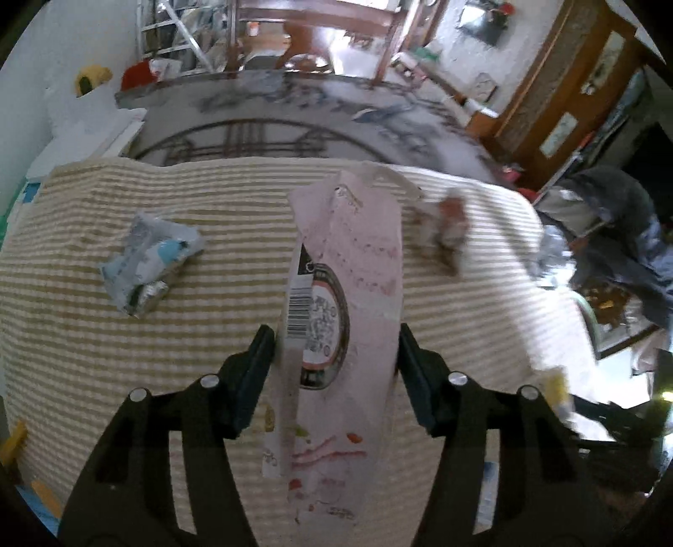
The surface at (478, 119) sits 1925 mm from the camera.
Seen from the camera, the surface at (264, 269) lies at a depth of 203 mm.
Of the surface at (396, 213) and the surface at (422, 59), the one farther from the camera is the surface at (422, 59).
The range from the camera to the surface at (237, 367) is 83 mm.
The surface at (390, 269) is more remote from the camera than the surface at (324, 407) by 30 mm.
